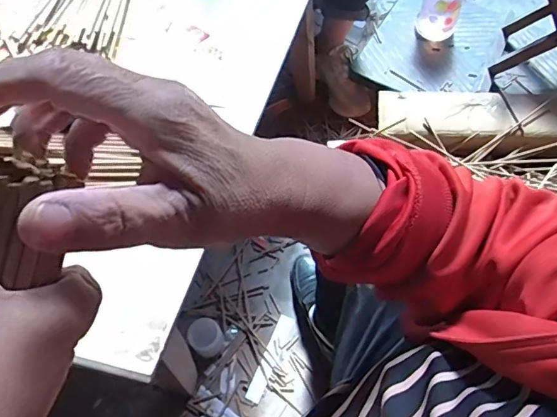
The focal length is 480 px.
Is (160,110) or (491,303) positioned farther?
(491,303)

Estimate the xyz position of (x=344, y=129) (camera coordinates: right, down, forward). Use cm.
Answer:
(15.2, -18.0, 107.8)

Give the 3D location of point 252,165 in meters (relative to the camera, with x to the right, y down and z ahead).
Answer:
(-0.011, -0.019, 0.213)

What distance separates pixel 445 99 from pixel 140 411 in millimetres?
746

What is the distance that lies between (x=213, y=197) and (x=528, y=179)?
784 millimetres

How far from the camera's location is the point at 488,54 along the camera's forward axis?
1.03 m

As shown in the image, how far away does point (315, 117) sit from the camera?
3.606 feet

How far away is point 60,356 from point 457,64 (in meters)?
1.06

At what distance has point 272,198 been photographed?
21.9 centimetres

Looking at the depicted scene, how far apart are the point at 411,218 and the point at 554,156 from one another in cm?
68.0

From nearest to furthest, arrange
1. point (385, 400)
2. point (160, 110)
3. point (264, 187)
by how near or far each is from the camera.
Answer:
point (160, 110), point (264, 187), point (385, 400)

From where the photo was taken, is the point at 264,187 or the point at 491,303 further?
the point at 491,303

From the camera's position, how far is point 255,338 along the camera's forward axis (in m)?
0.90

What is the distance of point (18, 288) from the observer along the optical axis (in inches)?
7.30

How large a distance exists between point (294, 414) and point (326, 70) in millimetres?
717

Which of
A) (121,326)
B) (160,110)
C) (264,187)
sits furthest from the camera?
(121,326)

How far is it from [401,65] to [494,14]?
296 millimetres

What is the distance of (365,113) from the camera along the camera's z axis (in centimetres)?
109.4

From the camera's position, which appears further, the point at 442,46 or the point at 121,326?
the point at 442,46

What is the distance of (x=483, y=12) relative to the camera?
3.635 ft

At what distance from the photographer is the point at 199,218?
0.637ft

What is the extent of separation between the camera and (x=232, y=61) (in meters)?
0.64

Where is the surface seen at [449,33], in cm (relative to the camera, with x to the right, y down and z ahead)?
(38.4, -39.6, 102.5)
